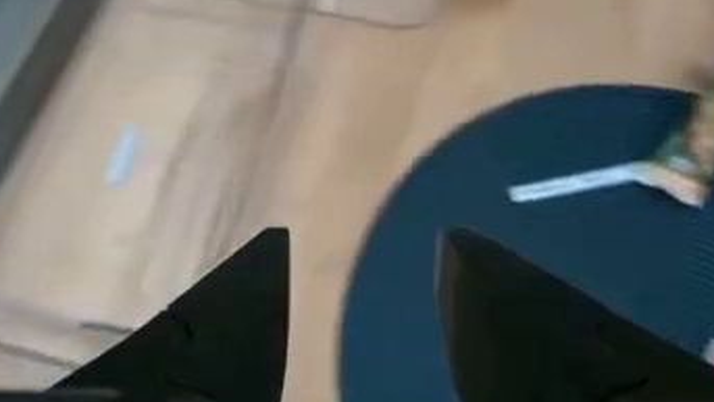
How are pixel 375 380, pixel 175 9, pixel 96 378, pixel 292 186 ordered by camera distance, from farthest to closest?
1. pixel 175 9
2. pixel 292 186
3. pixel 375 380
4. pixel 96 378

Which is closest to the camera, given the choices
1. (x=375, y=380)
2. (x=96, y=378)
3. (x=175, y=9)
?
(x=96, y=378)

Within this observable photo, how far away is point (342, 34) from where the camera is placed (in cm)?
47.5

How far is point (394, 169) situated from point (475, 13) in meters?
0.141

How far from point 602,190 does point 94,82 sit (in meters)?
0.343

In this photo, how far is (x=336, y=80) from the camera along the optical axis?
18.12 inches

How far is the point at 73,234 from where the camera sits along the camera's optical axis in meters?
0.407

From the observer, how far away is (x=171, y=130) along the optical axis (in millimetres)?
439

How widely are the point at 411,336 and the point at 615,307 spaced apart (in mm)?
119

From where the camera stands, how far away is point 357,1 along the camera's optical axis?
48.4 centimetres

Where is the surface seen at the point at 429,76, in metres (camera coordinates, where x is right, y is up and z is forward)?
(0.049, 0.086, 0.464)

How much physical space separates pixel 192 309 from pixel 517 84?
0.420m

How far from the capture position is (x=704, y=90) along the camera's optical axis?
1.533ft

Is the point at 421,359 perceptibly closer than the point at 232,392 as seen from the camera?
No

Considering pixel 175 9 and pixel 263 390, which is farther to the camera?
pixel 175 9

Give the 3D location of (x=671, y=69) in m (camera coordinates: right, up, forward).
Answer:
(0.215, 0.091, 0.473)

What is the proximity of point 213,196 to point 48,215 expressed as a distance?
0.340 feet

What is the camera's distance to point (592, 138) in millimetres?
449

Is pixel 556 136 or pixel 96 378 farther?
pixel 556 136

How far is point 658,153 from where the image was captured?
444 millimetres

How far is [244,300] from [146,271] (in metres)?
0.344

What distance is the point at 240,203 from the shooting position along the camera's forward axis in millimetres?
421

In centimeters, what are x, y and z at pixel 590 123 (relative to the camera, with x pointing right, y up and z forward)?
(15.2, 5.1, 45.3)
